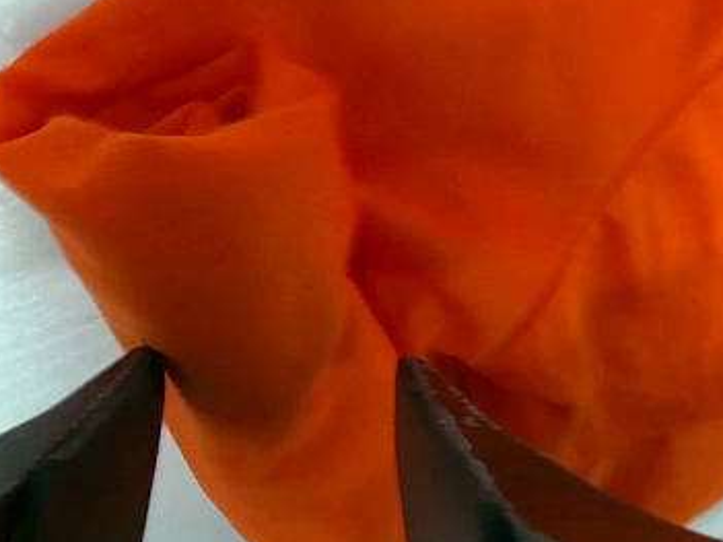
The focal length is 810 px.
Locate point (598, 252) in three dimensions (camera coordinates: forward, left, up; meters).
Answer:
(0.201, -0.058, 0.004)

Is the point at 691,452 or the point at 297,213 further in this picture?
the point at 691,452

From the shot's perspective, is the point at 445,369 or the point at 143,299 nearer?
the point at 143,299

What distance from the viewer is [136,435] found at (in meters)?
0.12

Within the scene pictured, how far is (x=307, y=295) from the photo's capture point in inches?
6.06

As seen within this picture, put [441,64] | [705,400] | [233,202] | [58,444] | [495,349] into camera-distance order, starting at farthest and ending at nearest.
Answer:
[705,400]
[495,349]
[441,64]
[233,202]
[58,444]

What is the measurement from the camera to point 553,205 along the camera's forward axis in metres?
0.19

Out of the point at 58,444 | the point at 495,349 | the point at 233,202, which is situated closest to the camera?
the point at 58,444

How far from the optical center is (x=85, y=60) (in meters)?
0.14

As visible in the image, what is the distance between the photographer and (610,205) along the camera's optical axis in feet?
0.65

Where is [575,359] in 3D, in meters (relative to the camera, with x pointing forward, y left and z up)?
(0.207, -0.054, -0.022)

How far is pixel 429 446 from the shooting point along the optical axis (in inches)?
4.24

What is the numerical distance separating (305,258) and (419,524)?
56 millimetres

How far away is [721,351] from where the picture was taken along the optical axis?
21.7 centimetres

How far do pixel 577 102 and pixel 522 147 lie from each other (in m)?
0.01

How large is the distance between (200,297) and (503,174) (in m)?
0.08

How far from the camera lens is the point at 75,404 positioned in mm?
110

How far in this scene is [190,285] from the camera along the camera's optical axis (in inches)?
5.71

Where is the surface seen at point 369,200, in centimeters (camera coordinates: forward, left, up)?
(17.7, -0.2, 1.5)

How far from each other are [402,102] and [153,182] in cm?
6.1

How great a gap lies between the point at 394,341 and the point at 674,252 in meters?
0.07

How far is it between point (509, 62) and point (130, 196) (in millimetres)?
85

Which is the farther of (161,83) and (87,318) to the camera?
(87,318)
